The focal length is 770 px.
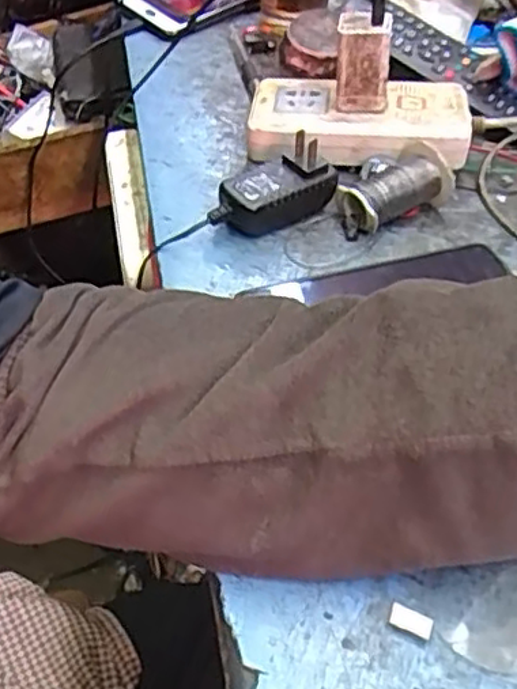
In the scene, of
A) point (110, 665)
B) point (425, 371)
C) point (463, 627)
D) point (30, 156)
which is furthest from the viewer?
point (30, 156)

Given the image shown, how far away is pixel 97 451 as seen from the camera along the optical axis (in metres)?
0.306

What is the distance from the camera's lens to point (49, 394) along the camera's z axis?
0.310m

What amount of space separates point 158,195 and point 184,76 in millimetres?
166

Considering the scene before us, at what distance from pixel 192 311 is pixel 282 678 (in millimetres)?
150

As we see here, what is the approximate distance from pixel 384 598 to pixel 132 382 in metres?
0.138

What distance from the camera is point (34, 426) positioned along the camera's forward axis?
1.006 feet

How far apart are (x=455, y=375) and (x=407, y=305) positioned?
36 mm

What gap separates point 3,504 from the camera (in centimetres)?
30.8

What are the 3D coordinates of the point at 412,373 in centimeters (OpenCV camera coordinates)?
(5.7, 1.0, 29.6)

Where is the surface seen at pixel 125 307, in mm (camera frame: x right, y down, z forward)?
(-58, -16, 335)

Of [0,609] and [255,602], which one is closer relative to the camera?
[255,602]

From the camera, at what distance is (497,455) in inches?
11.38

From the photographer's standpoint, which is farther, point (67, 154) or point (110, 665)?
point (67, 154)

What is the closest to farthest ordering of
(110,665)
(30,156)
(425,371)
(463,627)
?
(425,371) → (463,627) → (110,665) → (30,156)

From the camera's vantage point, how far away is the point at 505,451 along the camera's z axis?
288 millimetres

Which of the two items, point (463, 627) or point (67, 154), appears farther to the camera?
point (67, 154)

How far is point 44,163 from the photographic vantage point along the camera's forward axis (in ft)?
2.514

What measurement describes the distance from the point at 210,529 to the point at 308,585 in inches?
2.08

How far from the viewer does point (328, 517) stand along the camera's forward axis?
0.302m

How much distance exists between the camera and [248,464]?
299 mm

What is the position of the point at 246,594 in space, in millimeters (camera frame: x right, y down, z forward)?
(-6, 105, 331)
